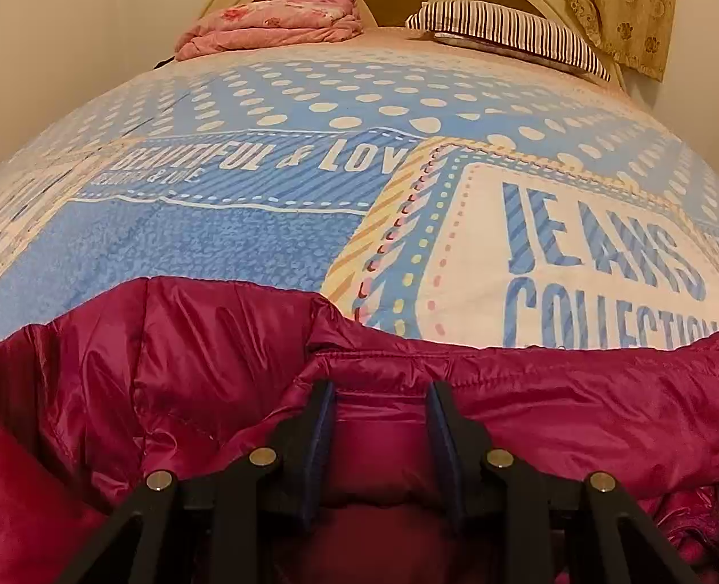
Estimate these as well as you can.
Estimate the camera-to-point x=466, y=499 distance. 6.2 centimeters
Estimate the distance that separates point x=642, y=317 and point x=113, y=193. 38.6 centimeters
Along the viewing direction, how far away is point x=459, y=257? 17.4 centimeters
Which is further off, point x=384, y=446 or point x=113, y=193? point x=113, y=193
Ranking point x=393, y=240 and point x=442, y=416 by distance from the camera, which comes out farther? point x=393, y=240
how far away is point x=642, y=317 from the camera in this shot 14.9 centimeters
